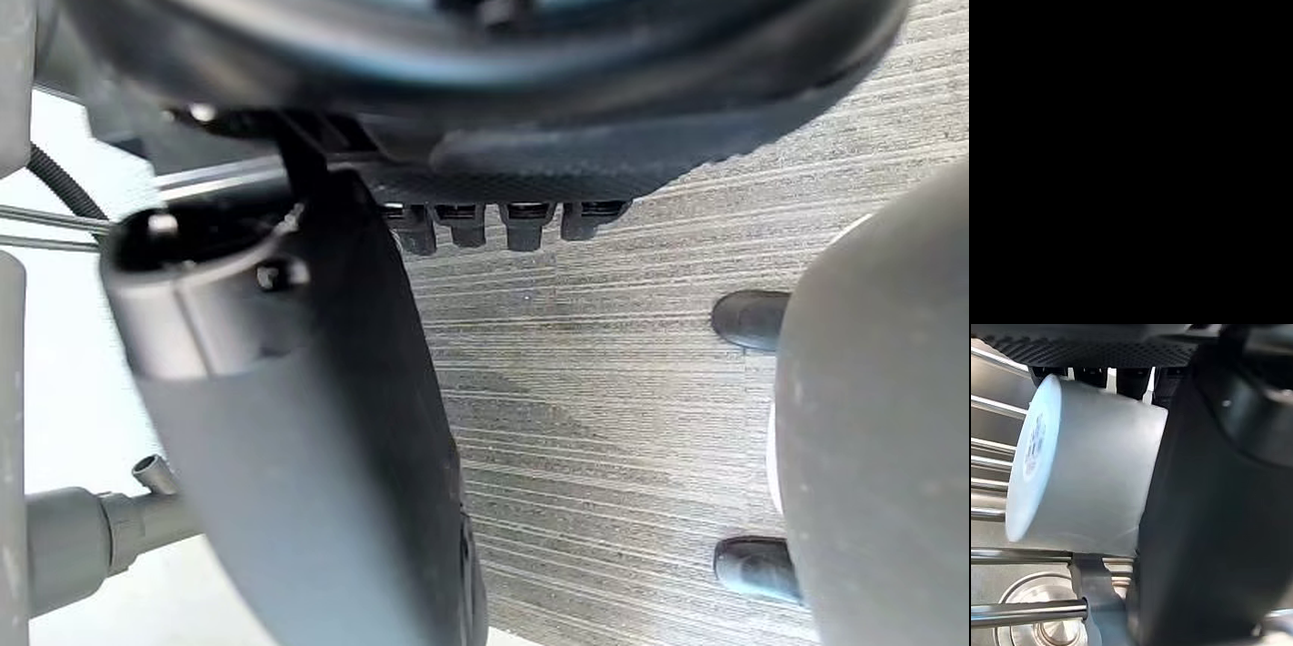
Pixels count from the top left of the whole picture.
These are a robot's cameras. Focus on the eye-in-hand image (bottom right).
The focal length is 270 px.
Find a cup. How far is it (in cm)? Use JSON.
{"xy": [1078, 473], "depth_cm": 8.4}
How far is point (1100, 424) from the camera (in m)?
0.088
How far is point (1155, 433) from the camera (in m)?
0.094
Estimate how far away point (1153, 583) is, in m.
0.067
